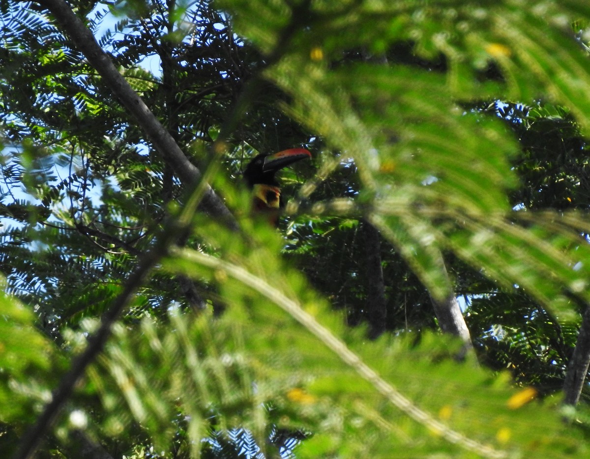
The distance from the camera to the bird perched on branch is 8.8 ft.
